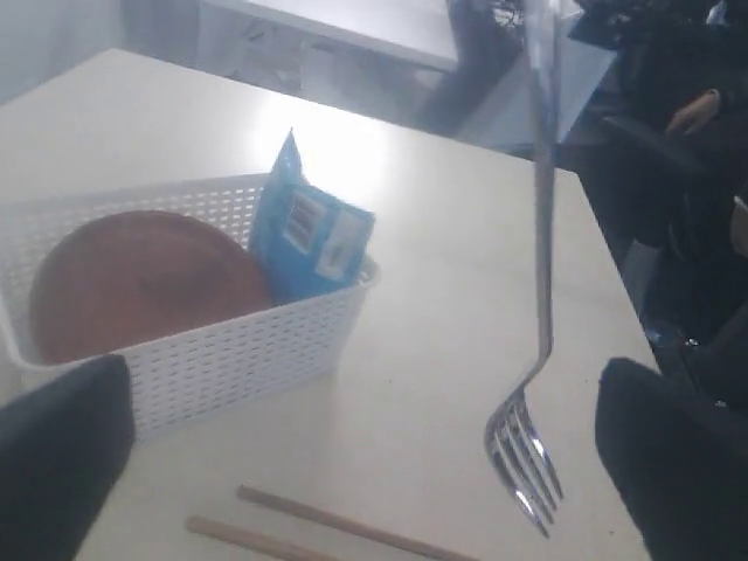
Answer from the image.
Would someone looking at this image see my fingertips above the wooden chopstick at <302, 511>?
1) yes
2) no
1)
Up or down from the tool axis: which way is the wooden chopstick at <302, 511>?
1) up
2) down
2)
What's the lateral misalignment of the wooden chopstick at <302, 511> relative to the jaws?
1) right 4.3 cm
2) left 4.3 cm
2)
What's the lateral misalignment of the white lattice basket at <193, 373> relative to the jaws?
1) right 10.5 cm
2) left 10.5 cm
2)
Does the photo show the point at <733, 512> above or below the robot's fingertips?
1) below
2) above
1)
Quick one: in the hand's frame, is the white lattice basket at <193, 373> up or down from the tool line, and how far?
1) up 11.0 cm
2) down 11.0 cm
2)
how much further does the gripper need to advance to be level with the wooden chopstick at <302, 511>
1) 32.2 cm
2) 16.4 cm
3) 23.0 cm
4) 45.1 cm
2)
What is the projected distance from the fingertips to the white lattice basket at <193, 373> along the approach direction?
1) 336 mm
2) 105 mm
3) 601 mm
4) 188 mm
4)
